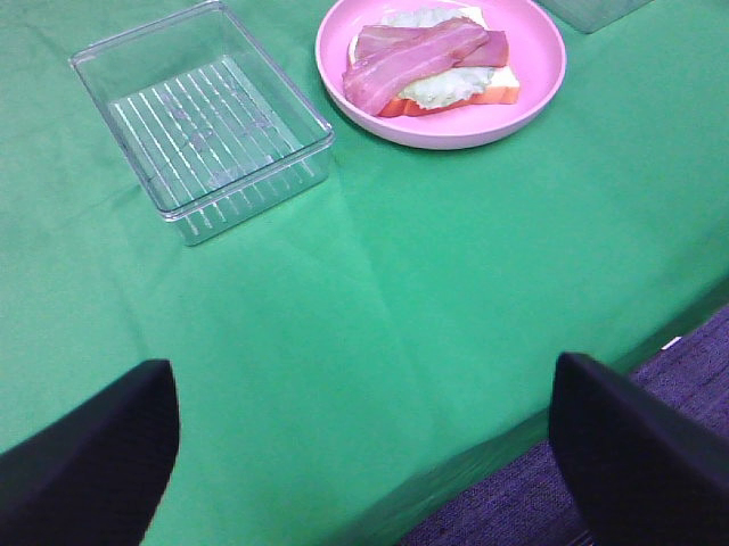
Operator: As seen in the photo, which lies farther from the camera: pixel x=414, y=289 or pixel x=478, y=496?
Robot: pixel x=478, y=496
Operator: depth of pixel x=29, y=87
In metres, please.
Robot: 0.50 m
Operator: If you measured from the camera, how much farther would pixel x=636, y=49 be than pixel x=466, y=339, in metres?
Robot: 0.15 m
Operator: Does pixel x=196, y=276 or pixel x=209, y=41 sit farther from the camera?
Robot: pixel x=209, y=41
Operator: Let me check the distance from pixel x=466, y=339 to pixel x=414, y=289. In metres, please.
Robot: 0.05 m
